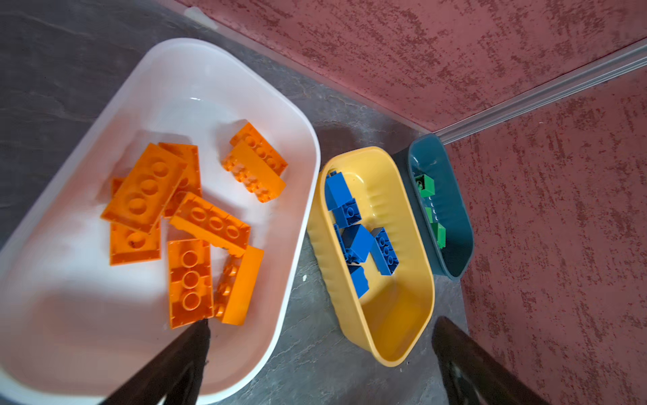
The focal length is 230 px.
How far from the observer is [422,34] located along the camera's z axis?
1.101 feet

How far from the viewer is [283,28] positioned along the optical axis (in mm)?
312

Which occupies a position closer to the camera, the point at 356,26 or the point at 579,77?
the point at 356,26

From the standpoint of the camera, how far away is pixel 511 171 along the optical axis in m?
0.55

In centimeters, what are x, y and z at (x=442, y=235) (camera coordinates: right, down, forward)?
(24.7, 6.5, 46.2)

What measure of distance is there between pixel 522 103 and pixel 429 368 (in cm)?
56.7

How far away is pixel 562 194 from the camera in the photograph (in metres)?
0.48

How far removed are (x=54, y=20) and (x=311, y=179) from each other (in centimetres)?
24.6

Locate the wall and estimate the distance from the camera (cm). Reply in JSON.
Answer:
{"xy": [525, 52], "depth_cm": 39.2}

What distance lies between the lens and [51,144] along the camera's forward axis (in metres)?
0.17

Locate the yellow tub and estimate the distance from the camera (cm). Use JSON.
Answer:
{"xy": [395, 304], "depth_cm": 36.4}

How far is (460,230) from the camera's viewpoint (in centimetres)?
49.1

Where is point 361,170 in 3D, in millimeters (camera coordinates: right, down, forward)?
(64, -45, 365)

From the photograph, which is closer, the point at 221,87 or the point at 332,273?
the point at 221,87

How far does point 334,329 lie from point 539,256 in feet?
1.66

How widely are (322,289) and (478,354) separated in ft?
0.79

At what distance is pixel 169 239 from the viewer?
206 mm

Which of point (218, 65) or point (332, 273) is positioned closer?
point (218, 65)

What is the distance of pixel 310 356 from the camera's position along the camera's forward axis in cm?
26.9

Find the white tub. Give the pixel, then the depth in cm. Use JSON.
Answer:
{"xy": [88, 316], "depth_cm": 16.5}
